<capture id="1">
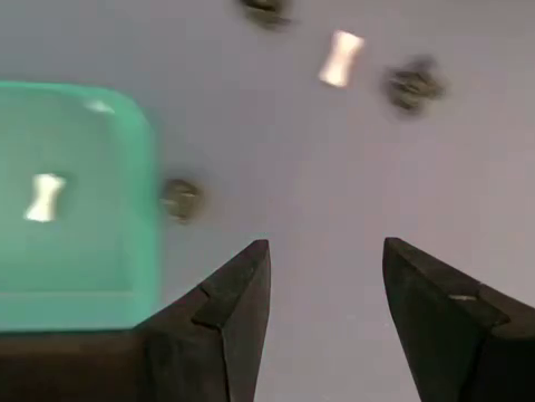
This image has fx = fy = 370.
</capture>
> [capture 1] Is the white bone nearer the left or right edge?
left
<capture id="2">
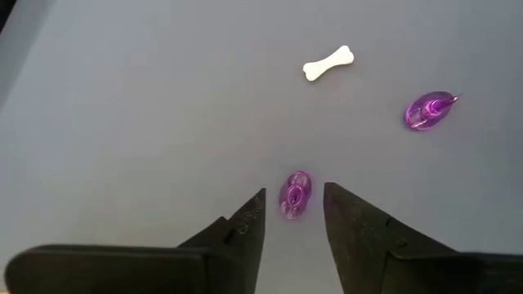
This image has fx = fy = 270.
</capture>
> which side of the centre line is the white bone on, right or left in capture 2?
right
